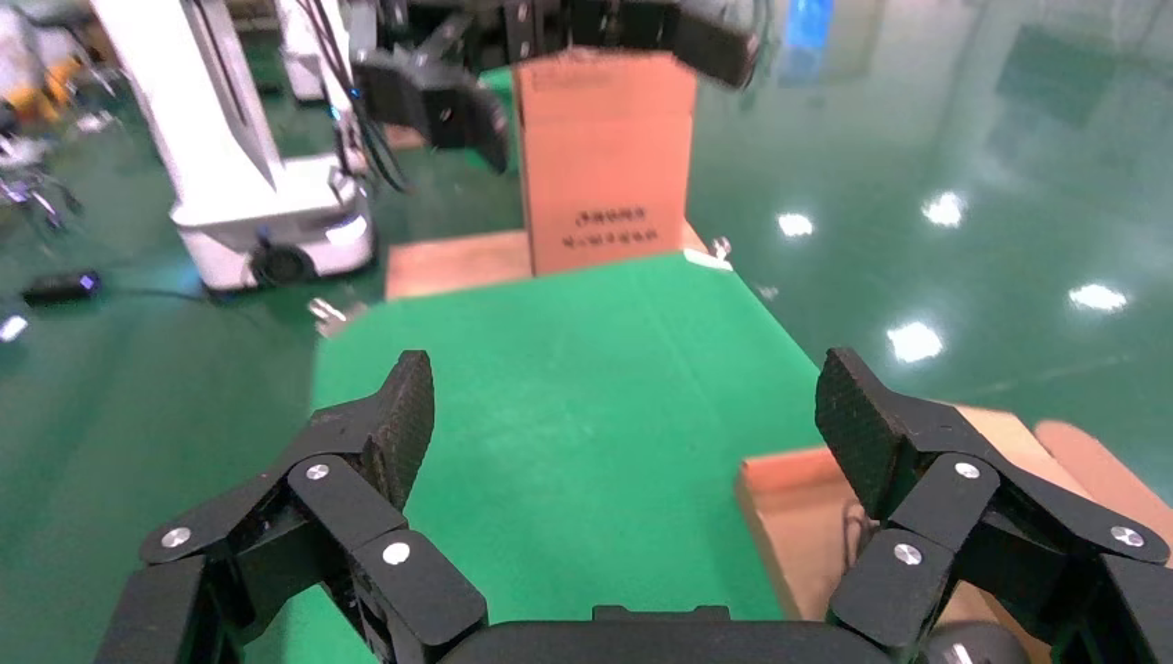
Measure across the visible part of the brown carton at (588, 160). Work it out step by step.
Actual span ≈ 39.5 cm
Edge pixels: (524, 166), (690, 151)
Span in the image = √((690 - 524)² + (166 - 151)²) = 167 px
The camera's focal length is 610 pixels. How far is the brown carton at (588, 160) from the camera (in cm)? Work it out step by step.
Depth = focal length × actual span / span in the image = 610 × 39.5 / 167 = 144.3 cm
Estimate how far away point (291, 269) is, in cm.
203.9
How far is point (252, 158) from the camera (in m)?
1.891
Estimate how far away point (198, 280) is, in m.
2.152
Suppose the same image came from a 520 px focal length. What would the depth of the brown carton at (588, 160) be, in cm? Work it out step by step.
Depth = focal length × actual span / span in the image = 520 × 39.5 / 167 = 123.0 cm
